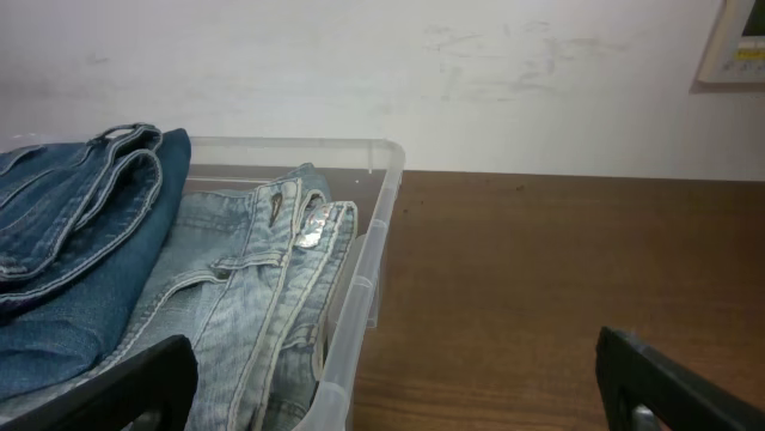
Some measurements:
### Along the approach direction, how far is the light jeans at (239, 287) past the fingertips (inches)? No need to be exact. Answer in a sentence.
Looking down the gripper's axis, the fingertips are behind the light jeans at (239, 287) by 5 inches.

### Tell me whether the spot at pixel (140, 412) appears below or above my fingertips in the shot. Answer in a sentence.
The spot at pixel (140, 412) appears below the fingertips in the shot.

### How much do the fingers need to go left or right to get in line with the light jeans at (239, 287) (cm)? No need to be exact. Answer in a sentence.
With respect to the gripper tips, the lateral displacement of the light jeans at (239, 287) is 8 centimetres left.

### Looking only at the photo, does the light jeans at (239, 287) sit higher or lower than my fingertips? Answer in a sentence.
In the photo, the light jeans at (239, 287) appears higher than the fingertips.

